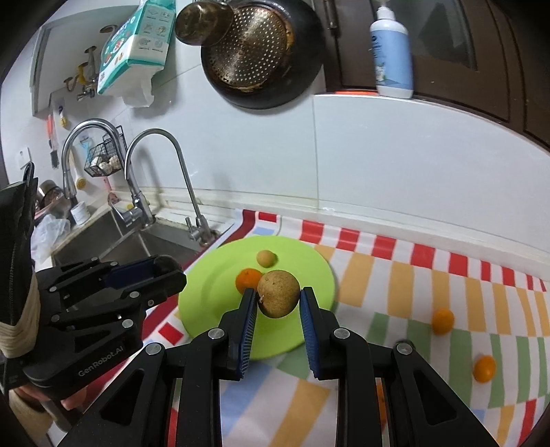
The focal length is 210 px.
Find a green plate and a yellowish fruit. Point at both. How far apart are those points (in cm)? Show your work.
Green plate: at (210, 294), depth ≈ 29.2 cm
Yellowish fruit: at (277, 286), depth ≈ 11.3 cm
Gap in the image plane ≈ 11.4 cm
Depth gap = 29.2 - 11.3 = 17.9 cm
Straight-line distance = √(gap in the image plane² + depth gap²) = √(11.4² + 17.9²) = 21.2 cm
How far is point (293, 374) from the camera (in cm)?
19.1
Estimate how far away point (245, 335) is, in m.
0.079
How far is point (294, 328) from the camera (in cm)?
22.6
